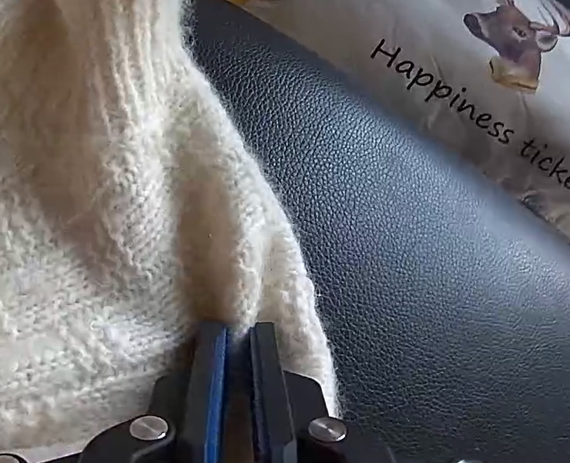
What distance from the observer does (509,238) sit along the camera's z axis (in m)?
0.196

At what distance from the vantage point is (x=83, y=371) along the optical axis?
11.1 centimetres

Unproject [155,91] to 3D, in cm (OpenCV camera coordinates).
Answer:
(-3.9, -4.3, 13.7)

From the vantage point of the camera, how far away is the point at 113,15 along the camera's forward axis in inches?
5.09

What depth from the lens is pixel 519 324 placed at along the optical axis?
0.580 ft

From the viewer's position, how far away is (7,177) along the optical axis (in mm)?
125

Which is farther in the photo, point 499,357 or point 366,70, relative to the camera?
point 366,70

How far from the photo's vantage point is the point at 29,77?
0.136m

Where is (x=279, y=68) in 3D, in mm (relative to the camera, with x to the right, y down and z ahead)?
(-2, -74, 206)

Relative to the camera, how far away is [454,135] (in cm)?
46.5

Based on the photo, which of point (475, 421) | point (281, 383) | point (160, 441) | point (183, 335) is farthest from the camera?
point (475, 421)

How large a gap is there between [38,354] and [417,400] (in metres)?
0.120

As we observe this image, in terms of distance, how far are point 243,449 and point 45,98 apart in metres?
0.120

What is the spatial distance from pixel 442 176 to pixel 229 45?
0.112 m

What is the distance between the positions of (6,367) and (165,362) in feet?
0.141

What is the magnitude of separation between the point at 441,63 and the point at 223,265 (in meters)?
0.394

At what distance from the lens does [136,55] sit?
133 mm

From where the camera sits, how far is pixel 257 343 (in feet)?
0.371

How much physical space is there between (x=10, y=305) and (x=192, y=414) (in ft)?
0.210

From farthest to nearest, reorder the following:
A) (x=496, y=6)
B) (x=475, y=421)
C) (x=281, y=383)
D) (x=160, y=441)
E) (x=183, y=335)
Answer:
(x=496, y=6) > (x=475, y=421) > (x=183, y=335) > (x=281, y=383) > (x=160, y=441)

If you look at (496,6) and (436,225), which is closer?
(436,225)

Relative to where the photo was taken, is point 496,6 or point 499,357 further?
point 496,6

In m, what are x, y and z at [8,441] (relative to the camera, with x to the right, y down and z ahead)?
(-0.068, 0.055, 0.097)
